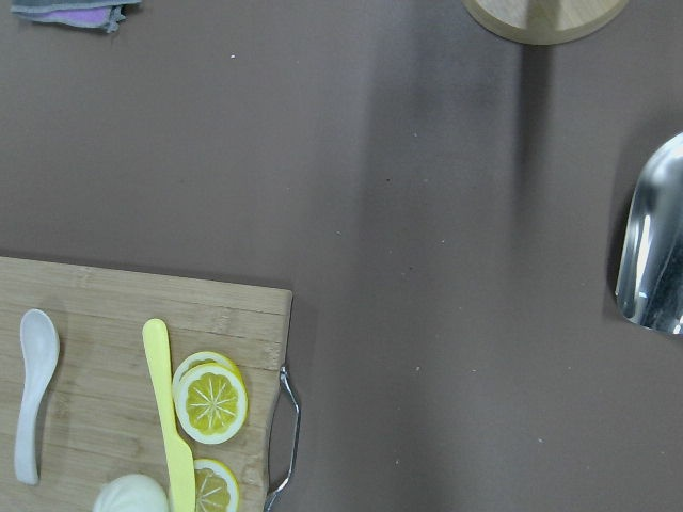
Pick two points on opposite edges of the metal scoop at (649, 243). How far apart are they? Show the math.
True size ~ 12.0 cm
Endpoints: (649, 159), (649, 328)
Apparent size = 328 - 159 = 169 px
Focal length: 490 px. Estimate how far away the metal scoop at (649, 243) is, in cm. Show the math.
Depth = focal length * true size / apparent size = 490 * 12.0 / 169 = 34.8 cm
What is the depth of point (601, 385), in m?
0.37
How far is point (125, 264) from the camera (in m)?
0.45
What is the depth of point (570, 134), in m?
0.39
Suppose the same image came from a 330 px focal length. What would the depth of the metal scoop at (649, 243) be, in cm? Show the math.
Depth = focal length * true size / apparent size = 330 * 12.0 / 169 = 23.4 cm
